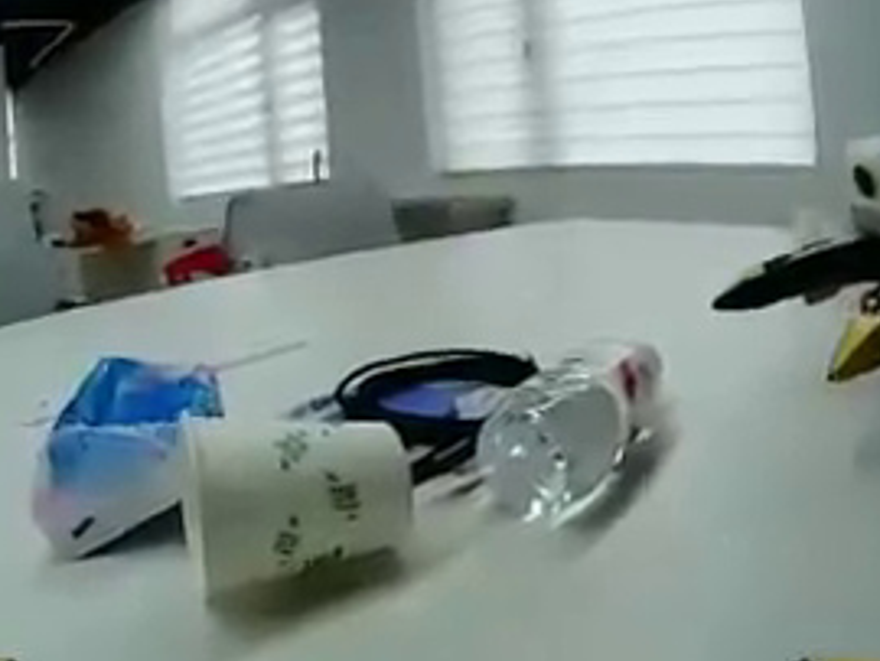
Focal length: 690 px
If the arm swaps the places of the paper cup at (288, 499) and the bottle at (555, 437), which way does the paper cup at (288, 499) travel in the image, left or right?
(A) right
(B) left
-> A
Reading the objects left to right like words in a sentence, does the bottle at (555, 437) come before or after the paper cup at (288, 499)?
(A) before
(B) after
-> B
